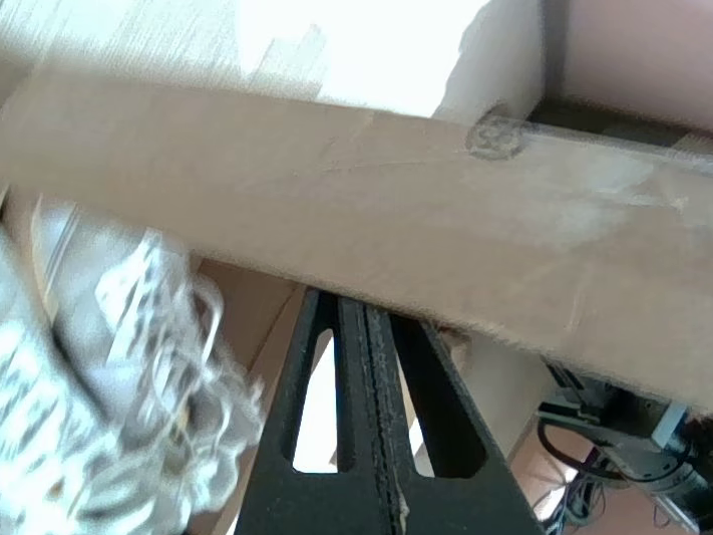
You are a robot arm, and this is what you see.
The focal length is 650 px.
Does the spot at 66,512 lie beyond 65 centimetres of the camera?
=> Nope
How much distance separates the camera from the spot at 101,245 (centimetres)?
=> ~30.1 centimetres
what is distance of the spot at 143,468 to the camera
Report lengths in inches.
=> ~13.4 inches
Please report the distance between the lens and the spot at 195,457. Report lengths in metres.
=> ~0.367 metres
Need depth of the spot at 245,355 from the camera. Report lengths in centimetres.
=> ~43.5 centimetres
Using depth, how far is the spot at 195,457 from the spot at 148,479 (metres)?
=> ~0.033 metres
